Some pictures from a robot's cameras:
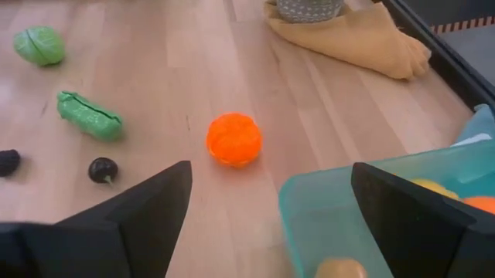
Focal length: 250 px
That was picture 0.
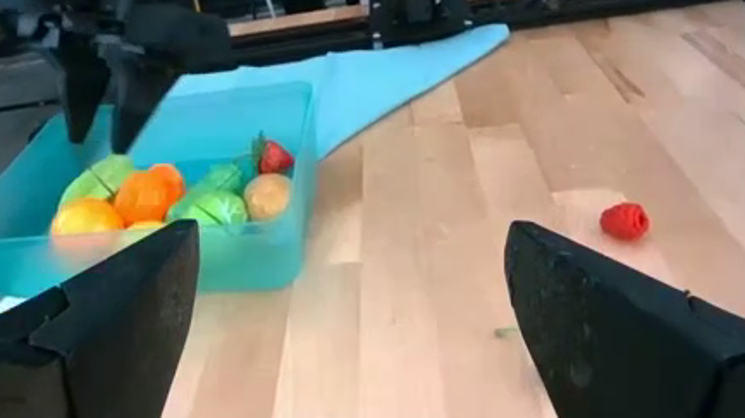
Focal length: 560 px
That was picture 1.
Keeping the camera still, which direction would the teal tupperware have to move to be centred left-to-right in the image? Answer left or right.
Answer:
right
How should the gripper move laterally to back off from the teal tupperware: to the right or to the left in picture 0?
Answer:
left
